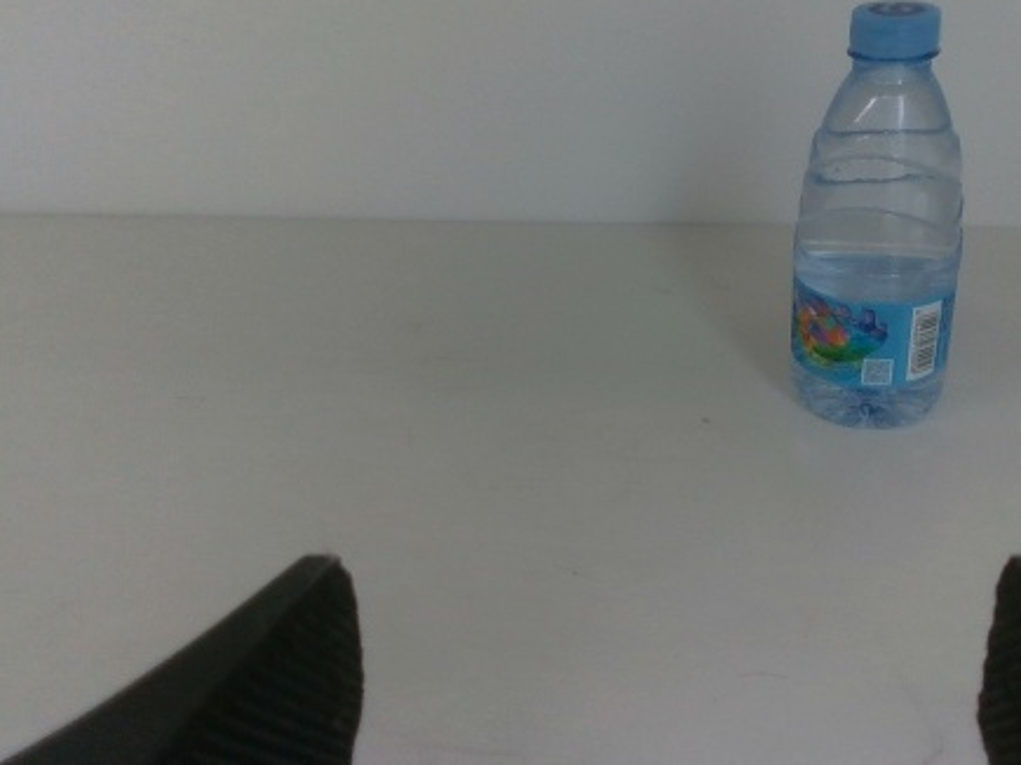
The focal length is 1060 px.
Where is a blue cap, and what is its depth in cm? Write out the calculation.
Position in the image: (893, 26)
Edges: (850, 30), (937, 30)
Apparent span = 937 - 850 = 87 px
Actual span ≈ 3.0 cm
Depth = focal length × actual span / apparent span = 1060 × 3.0 / 87 = 36.6 cm
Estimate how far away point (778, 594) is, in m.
0.361
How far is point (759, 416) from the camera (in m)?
0.461
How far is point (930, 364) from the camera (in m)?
0.429
